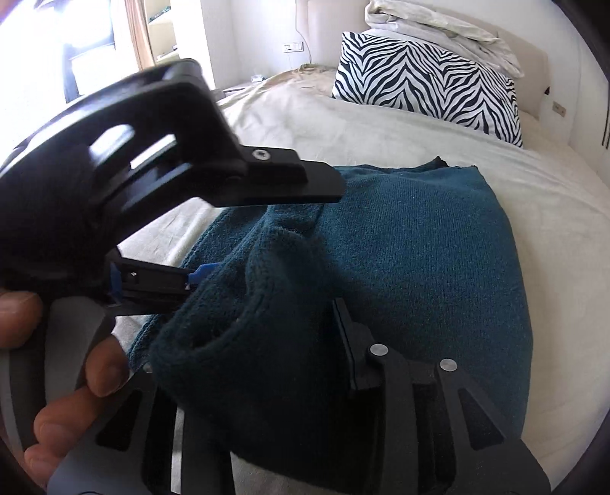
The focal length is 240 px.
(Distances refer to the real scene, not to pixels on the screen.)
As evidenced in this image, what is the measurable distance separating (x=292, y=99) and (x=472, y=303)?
605 mm

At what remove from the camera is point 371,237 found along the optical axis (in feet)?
0.494

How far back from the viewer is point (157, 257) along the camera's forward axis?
0.575 ft

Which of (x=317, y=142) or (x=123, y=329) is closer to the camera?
(x=123, y=329)

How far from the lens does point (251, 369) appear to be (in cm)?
7.1

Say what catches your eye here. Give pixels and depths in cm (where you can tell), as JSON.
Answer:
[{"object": "bed sheet", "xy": [380, 126], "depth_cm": 36.6}, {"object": "zebra-striped pillow", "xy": [430, 87], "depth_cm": 43.5}, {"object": "dark teal knit garment", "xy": [419, 258], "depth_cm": 13.3}, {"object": "folded pale duvet", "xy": [439, 26]}]

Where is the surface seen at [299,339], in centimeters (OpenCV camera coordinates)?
(0.1, 3.9, 9.1)

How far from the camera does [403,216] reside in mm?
155

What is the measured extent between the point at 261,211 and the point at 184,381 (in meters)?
0.154

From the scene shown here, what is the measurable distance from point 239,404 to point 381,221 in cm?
14.0

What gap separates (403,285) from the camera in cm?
12.4

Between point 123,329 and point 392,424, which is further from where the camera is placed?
point 123,329

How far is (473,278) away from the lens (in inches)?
4.58

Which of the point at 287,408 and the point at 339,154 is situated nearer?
the point at 287,408

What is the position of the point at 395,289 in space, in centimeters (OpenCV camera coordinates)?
(5.5, 2.5, 12.4)

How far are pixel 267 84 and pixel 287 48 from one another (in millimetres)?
1023

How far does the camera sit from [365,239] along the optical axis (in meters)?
0.151

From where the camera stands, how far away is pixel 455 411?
42 millimetres
